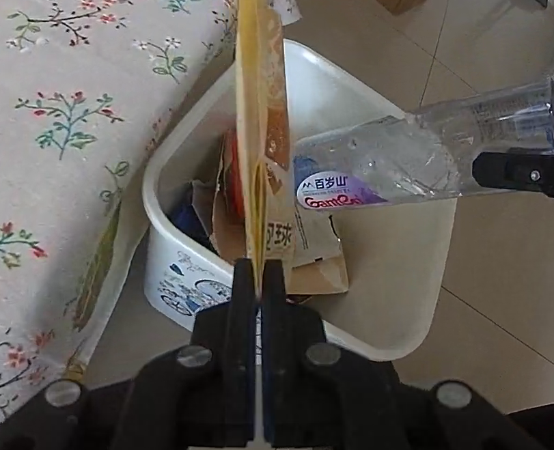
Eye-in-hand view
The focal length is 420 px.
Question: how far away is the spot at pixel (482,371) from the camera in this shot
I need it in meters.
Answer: 0.624 meters

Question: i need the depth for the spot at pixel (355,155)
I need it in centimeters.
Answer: 27.3 centimeters

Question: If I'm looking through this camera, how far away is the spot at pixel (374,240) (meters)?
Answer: 0.434 meters

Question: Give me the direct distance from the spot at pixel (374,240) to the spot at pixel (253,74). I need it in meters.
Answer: 0.339 meters

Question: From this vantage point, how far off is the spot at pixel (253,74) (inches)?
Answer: 4.7 inches

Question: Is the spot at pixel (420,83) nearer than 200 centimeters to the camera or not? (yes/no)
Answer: yes

